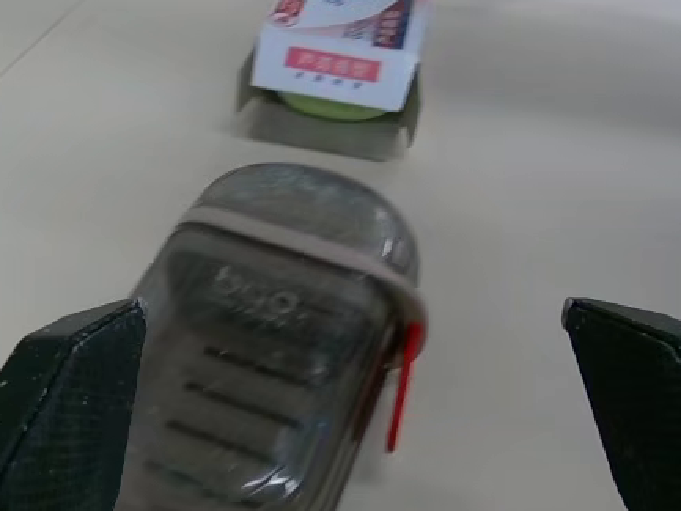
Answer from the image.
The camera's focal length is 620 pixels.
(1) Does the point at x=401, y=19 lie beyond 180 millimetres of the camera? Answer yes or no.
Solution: Yes.
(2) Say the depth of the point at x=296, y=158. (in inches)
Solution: About 9.4 inches.
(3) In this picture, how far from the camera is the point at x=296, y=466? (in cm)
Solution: About 12.5 centimetres.
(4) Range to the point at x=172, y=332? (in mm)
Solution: About 142 millimetres.
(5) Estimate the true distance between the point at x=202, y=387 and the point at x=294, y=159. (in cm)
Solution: About 12.3 centimetres.
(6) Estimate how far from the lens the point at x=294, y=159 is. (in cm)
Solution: About 23.8 centimetres.
